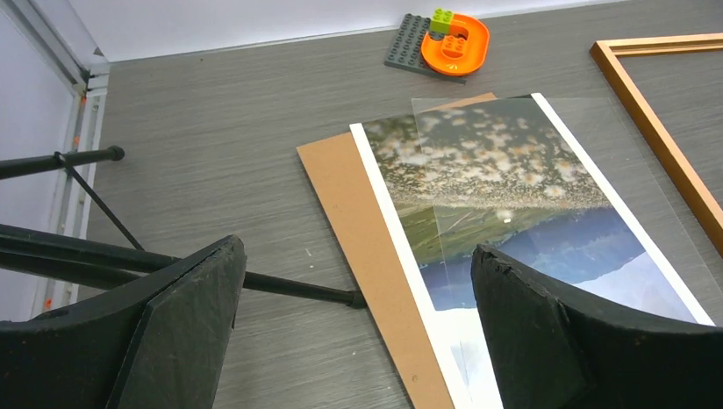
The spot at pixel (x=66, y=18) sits 53.1 centimetres from the camera.
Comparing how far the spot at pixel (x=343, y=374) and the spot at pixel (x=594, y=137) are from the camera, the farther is the spot at pixel (x=594, y=137).
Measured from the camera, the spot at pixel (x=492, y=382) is 35.3 centimetres away.
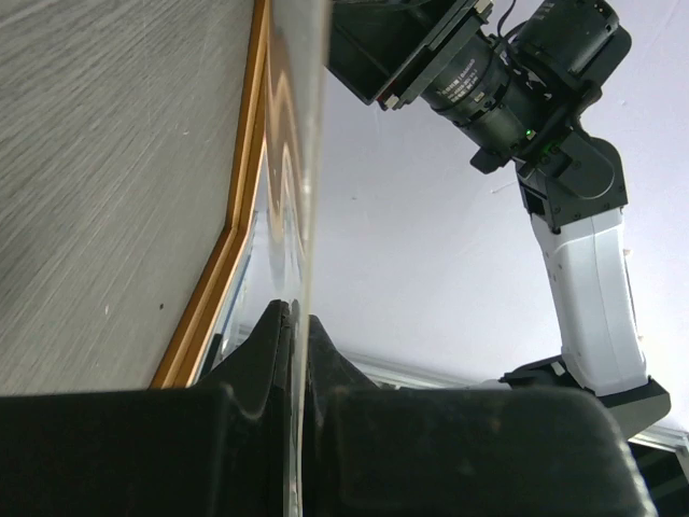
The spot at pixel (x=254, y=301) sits 81.7 centimetres from the camera.
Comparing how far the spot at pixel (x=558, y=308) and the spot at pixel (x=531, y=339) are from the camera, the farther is the spot at pixel (x=531, y=339).
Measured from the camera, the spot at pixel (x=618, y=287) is 40.5 centimetres away.
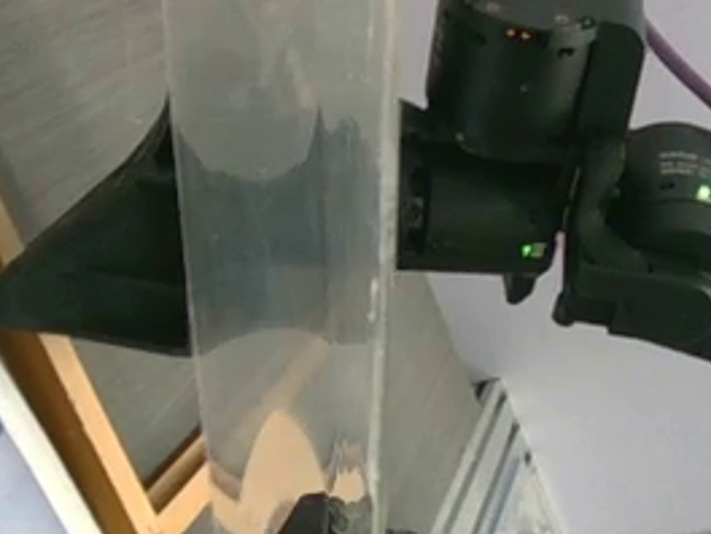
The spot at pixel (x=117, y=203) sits 40.9 centimetres from the camera.
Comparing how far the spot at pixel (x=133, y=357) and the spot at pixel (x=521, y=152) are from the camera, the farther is the spot at pixel (x=133, y=357).
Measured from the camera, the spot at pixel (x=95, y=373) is 50.0 centimetres away.
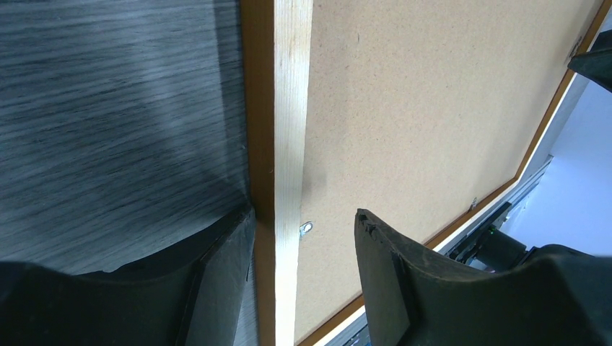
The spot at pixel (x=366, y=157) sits 18.1 centimetres from the camera.
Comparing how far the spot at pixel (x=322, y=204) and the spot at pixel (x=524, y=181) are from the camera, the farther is the spot at pixel (x=524, y=181).
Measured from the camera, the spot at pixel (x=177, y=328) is 6.7 centimetres away.
